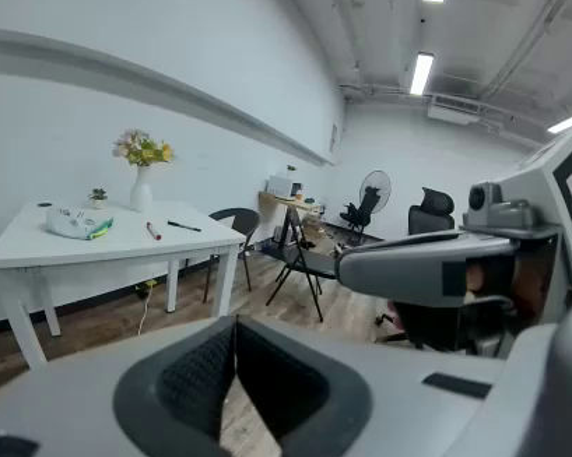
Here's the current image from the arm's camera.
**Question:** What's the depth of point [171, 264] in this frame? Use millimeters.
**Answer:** Maybe 1119 mm.

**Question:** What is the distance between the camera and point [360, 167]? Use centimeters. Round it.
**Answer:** Roughly 486 cm.

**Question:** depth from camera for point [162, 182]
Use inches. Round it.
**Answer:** Maybe 48 in.

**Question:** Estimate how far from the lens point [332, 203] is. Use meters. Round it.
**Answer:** Maybe 5.25 m.

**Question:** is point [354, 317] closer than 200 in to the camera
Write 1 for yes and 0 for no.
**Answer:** 1

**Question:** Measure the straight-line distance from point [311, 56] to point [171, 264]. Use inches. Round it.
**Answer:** Approximately 122 in.

